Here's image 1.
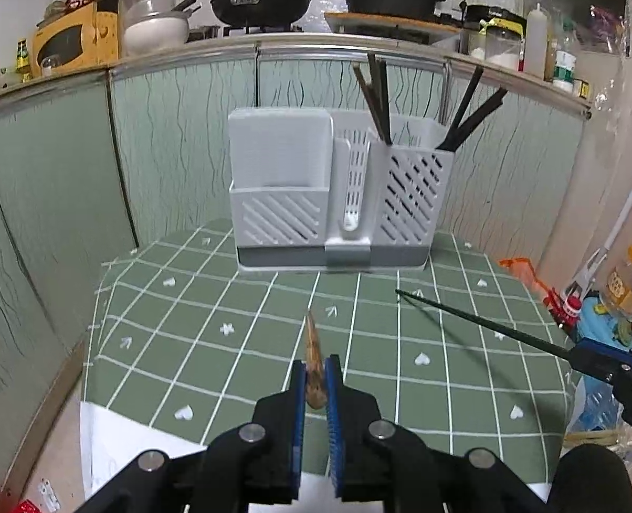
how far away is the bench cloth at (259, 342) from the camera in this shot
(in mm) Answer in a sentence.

The depth of the bench cloth at (259, 342) is 297 mm.

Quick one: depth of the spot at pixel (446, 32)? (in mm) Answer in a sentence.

The depth of the spot at pixel (446, 32) is 733 mm.

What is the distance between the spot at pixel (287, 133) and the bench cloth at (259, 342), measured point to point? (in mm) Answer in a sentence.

The distance separating the spot at pixel (287, 133) and the bench cloth at (259, 342) is roughly 211 mm.

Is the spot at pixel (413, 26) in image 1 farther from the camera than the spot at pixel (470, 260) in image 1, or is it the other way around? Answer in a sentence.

Of the spot at pixel (413, 26) in image 1 and the spot at pixel (470, 260) in image 1, the one with the larger depth is the spot at pixel (413, 26) in image 1.

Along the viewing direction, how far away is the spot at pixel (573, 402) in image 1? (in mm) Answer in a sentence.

In camera coordinates, the spot at pixel (573, 402) in image 1 has a depth of 235 mm.

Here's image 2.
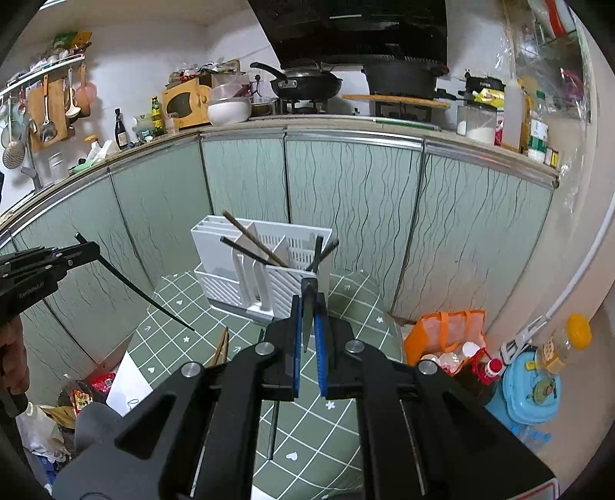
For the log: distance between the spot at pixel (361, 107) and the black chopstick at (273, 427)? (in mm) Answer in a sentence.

The estimated distance from the black chopstick at (273, 427) to the spot at pixel (361, 107) is 1319 mm.

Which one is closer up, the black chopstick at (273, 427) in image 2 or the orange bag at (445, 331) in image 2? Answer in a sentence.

Out of the black chopstick at (273, 427) in image 2 and the orange bag at (445, 331) in image 2, closest to the camera is the black chopstick.

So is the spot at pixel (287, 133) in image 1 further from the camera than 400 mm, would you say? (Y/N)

N.

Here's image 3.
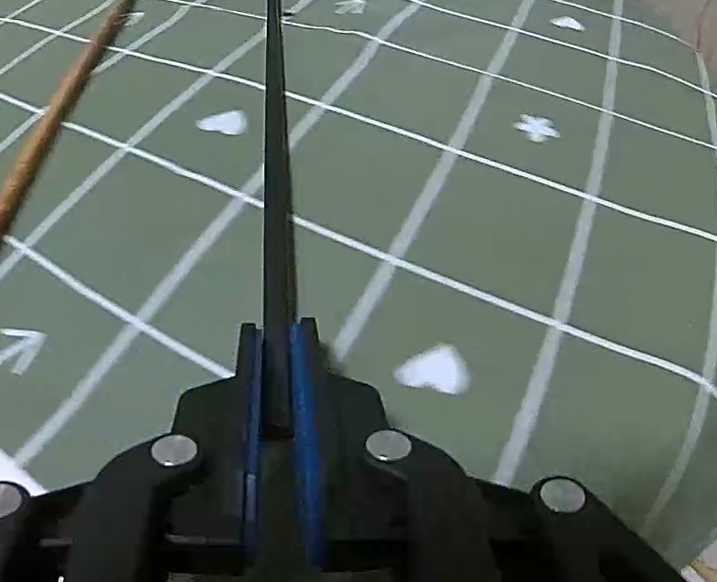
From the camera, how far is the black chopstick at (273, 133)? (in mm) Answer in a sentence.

From the viewpoint of this photo, the black chopstick at (273, 133) is 181 mm away.

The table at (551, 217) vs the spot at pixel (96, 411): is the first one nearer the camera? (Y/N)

N.

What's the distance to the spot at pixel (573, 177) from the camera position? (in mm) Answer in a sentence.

The distance between the lens and the spot at pixel (573, 177) is 175 mm.

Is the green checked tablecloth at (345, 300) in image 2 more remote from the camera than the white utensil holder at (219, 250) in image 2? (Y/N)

Y.

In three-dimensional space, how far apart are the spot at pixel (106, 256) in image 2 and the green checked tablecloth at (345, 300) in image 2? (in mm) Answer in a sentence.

Between the spot at pixel (106, 256) in image 2 and the green checked tablecloth at (345, 300) in image 2, the distance is 848 mm.

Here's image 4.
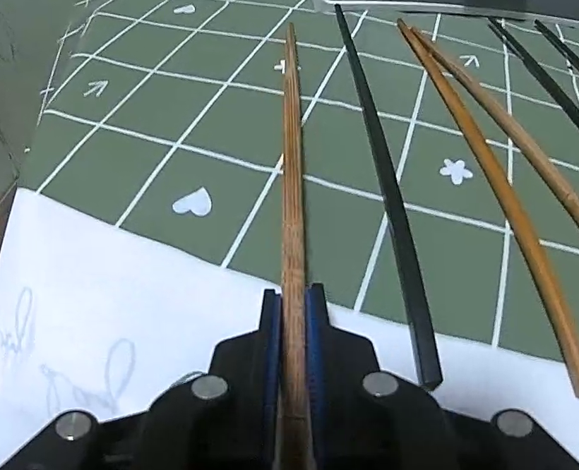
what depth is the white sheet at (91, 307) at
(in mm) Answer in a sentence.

The estimated depth of the white sheet at (91, 307) from the camera is 142 mm.

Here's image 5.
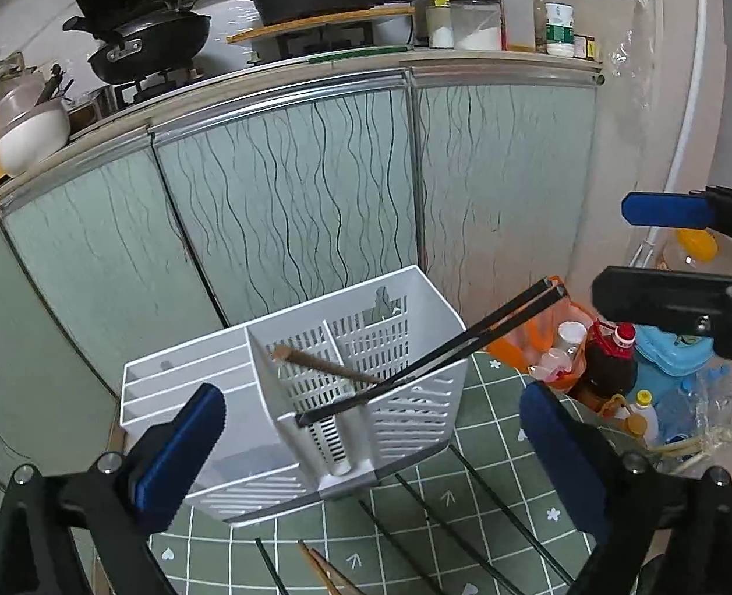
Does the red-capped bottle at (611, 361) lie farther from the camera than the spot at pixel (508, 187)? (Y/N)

N.

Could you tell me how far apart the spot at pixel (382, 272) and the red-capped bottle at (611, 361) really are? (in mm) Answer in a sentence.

Taking depth into account, the spot at pixel (382, 272) and the red-capped bottle at (611, 361) are 516 mm apart.

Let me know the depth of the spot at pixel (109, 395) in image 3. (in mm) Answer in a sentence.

The spot at pixel (109, 395) in image 3 sits 126 mm from the camera.

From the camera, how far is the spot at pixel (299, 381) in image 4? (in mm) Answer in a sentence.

Relative to the camera, the spot at pixel (299, 381) in image 4 sits at a depth of 114 mm.

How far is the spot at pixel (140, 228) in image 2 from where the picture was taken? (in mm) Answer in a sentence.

The distance from the camera to the spot at pixel (140, 228) in image 2 is 775 mm.

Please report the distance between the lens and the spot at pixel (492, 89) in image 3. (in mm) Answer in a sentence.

The image puts the spot at pixel (492, 89) in image 3 at a depth of 202 mm.

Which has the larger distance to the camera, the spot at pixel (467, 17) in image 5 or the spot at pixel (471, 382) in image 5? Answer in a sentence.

Of the spot at pixel (467, 17) in image 5 and the spot at pixel (471, 382) in image 5, the one sitting further away is the spot at pixel (467, 17) in image 5.

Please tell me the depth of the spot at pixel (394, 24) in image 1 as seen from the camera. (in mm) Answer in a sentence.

The camera sees the spot at pixel (394, 24) in image 1 at a depth of 755 mm.

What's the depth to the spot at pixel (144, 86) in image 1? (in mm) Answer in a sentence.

By my estimate, the spot at pixel (144, 86) in image 1 is 709 mm from the camera.

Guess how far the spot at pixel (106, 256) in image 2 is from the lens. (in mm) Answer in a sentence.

The estimated depth of the spot at pixel (106, 256) in image 2 from the camera is 651 mm.

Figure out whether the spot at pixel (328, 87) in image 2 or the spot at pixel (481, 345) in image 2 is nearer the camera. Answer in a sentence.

Checking the spot at pixel (481, 345) in image 2 against the spot at pixel (328, 87) in image 2, the one with less depth is the spot at pixel (481, 345) in image 2.

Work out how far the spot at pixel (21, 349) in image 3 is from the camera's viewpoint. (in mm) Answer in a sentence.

Seen from the camera, the spot at pixel (21, 349) in image 3 lies at a depth of 129 mm.

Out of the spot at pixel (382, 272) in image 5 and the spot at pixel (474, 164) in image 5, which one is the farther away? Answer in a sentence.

As for the spot at pixel (382, 272) in image 5 and the spot at pixel (474, 164) in image 5, the farther away is the spot at pixel (382, 272) in image 5.

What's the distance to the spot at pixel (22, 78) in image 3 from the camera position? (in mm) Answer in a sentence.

The depth of the spot at pixel (22, 78) in image 3 is 199 mm.

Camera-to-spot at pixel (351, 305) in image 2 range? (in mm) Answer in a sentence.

The spot at pixel (351, 305) in image 2 sits 478 mm from the camera.

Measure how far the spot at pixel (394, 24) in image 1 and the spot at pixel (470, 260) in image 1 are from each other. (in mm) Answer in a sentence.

The vector from the spot at pixel (394, 24) in image 1 to the spot at pixel (470, 260) in image 1 has a length of 766 mm.

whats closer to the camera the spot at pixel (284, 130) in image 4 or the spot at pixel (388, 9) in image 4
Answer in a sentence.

In the comparison between the spot at pixel (284, 130) in image 4 and the spot at pixel (388, 9) in image 4, the closer to the camera is the spot at pixel (284, 130) in image 4.

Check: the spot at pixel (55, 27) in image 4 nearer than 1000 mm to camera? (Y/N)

Y.

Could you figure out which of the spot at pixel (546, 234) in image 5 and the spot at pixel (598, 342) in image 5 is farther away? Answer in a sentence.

From the camera's viewpoint, the farther of the spot at pixel (546, 234) in image 5 and the spot at pixel (598, 342) in image 5 is the spot at pixel (546, 234) in image 5.

